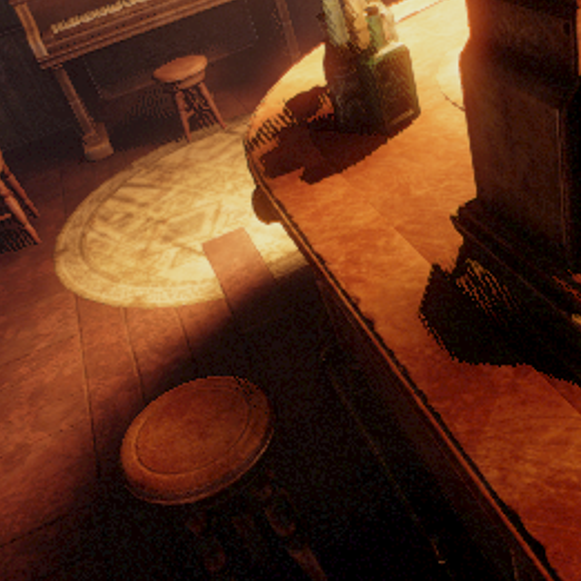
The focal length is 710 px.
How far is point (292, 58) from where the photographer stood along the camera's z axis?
19.3 feet

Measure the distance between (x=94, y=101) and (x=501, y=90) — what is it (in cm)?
539

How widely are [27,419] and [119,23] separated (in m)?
3.29

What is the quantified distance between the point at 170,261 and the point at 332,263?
2.47 meters

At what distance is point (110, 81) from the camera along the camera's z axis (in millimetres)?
5983

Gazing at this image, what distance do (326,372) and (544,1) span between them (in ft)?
6.10

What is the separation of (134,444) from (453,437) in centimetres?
95

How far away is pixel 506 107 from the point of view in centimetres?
116

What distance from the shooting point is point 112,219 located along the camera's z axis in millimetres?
4689

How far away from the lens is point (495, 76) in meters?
1.16

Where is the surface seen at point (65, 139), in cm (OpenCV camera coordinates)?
(-185, -123, 635)

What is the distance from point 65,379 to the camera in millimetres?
3403

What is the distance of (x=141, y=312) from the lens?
3693mm

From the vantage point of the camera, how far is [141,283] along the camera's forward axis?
390 cm

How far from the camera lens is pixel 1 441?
3.16m

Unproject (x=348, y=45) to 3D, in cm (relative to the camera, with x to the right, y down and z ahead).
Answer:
(18, -69, 213)

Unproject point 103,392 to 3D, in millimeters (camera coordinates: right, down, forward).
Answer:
(-818, 473, 3228)

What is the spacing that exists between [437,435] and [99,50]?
4958 mm
